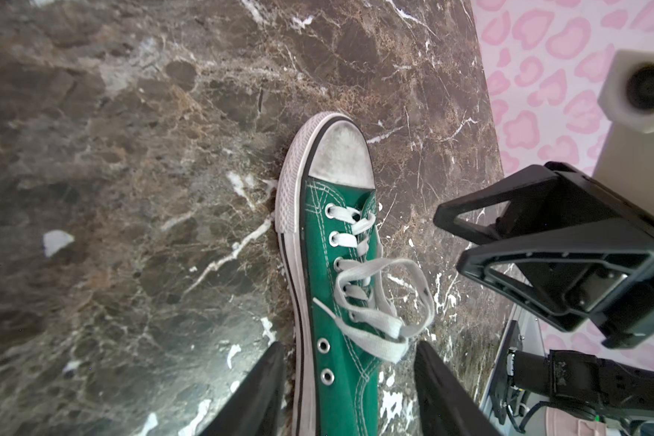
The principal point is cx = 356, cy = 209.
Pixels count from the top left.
Prompt: How is the sneaker positioned relative to the camera? Give its x, y, z in inches, where the axes are x right, y down, z forward.
Response: [0.1, 2.7, 6.1]

